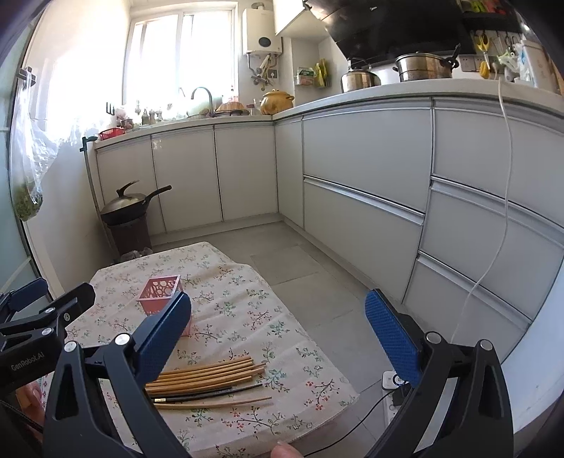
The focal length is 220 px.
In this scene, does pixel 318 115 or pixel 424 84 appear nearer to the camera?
pixel 424 84

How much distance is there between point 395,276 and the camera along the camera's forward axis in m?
0.656

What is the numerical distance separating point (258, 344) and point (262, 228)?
4.048ft

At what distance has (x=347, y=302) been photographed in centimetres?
80.8

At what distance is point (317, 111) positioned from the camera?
0.869 m

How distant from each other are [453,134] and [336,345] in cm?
69.8

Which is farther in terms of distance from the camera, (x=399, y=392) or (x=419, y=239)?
(x=419, y=239)

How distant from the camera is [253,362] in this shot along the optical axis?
319 millimetres

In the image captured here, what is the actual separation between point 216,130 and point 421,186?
1.177m

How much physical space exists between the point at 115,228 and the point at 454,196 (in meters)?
1.419

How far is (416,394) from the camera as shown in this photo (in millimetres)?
42

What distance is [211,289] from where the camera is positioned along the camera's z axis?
510mm

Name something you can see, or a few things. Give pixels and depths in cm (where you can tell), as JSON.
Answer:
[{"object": "white cable", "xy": [498, 249]}, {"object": "chopsticks", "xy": [208, 379], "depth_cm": 27.8}, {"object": "power strip", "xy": [394, 384], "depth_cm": 40.5}, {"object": "holder", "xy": [160, 294]}]

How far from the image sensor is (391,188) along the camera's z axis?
0.606 m

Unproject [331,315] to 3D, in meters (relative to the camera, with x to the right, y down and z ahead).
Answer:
(0.196, 0.306, 0.748)

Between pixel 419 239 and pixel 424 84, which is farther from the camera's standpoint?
pixel 419 239

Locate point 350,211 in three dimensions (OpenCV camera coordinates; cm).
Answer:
(28.6, -8.3, 83.0)

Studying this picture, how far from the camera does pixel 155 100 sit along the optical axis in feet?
4.689
